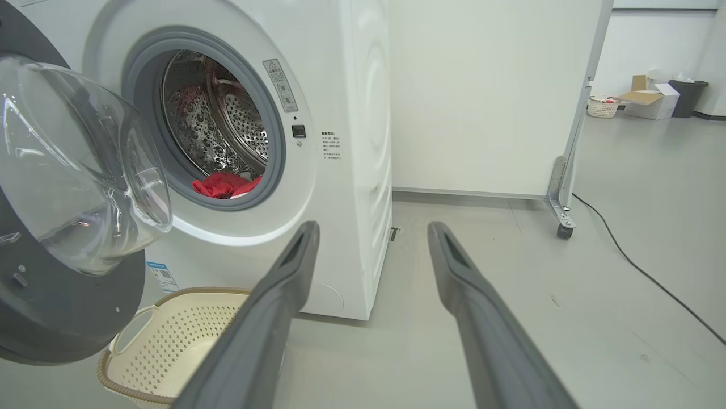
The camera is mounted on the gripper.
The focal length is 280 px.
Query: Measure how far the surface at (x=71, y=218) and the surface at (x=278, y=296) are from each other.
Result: 0.378 metres.
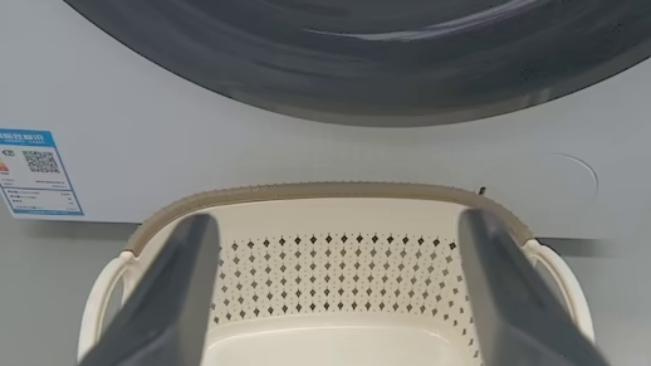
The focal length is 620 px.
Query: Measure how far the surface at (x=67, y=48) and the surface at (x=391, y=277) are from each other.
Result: 0.290 metres.
